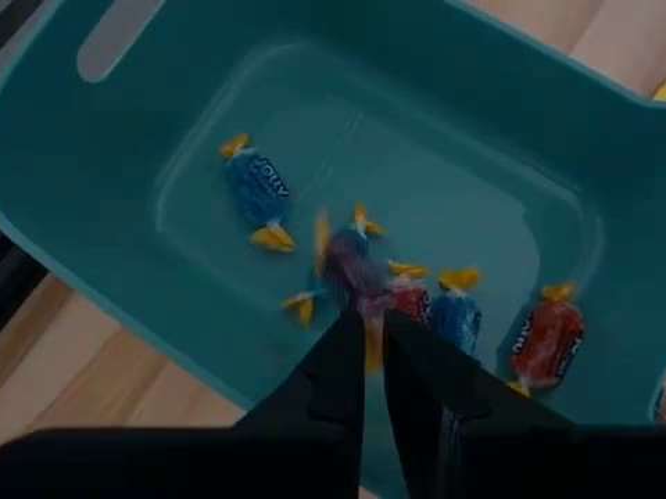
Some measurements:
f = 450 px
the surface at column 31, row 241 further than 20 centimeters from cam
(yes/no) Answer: No
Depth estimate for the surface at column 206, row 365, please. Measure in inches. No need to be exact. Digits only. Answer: 4
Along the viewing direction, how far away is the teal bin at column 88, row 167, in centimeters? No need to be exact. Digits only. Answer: 15
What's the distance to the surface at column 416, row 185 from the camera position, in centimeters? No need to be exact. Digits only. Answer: 19
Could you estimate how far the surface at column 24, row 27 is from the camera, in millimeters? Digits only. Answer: 1154
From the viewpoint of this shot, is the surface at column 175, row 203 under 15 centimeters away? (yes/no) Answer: No
